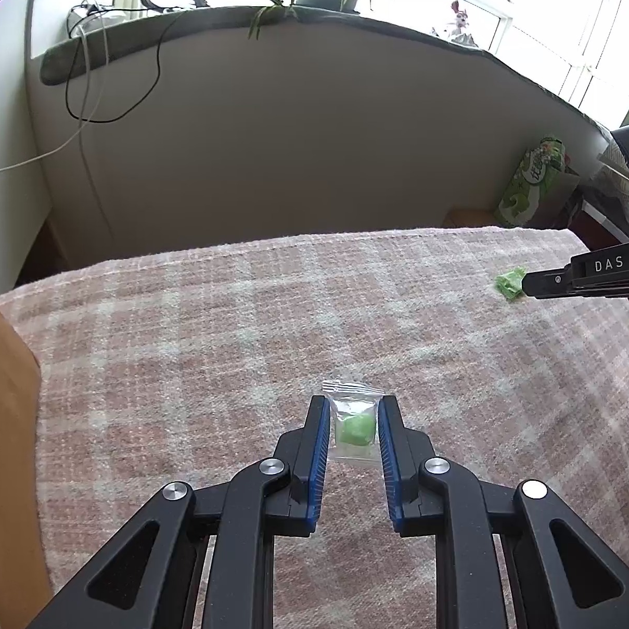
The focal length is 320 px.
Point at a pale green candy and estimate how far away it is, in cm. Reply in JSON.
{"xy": [358, 428], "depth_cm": 11.6}
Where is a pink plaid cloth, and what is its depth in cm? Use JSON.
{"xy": [179, 363], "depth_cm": 15.8}
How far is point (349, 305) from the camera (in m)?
0.209
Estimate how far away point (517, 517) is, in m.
0.060
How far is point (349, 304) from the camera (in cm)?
21.0
